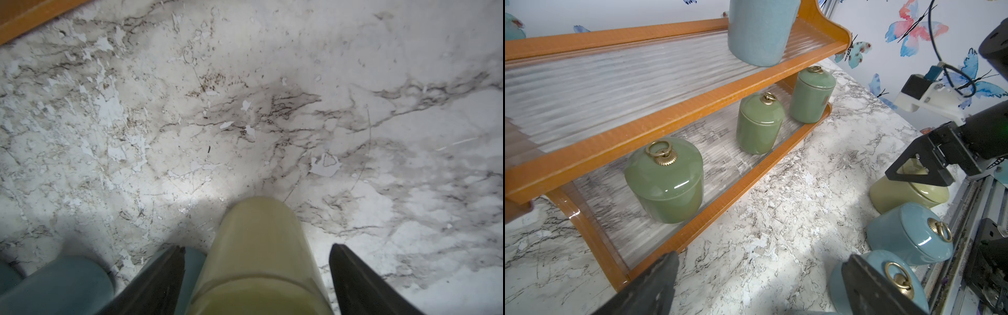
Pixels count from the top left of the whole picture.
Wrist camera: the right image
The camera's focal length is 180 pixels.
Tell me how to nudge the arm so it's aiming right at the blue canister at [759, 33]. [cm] right: 0.1 / up: 11.7
